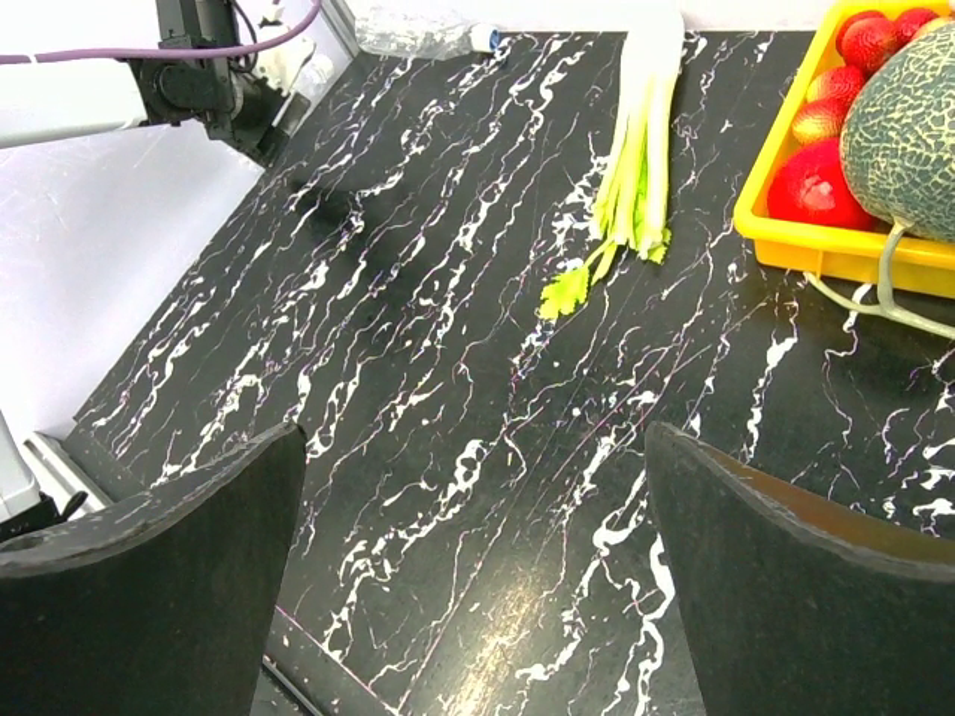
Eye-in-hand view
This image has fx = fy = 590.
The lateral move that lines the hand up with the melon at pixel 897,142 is 221 millimetres right.
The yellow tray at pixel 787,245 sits 367 millimetres from the gripper's fingertips.
